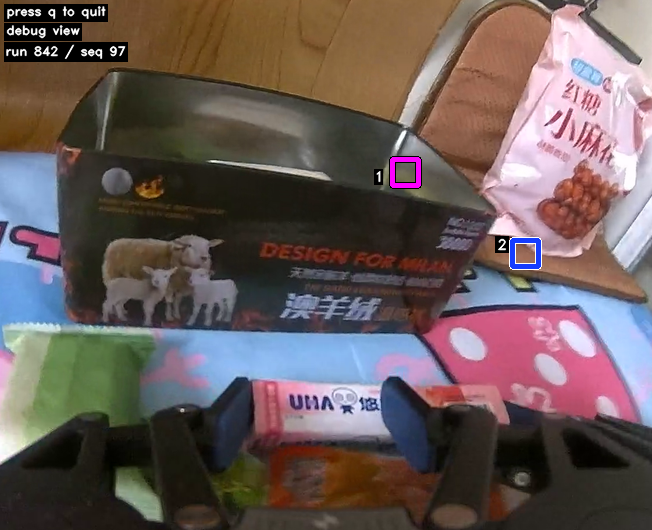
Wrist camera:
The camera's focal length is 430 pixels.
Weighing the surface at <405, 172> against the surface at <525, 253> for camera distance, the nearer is the surface at <405, 172>.
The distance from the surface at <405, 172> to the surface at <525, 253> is 16.7 cm.
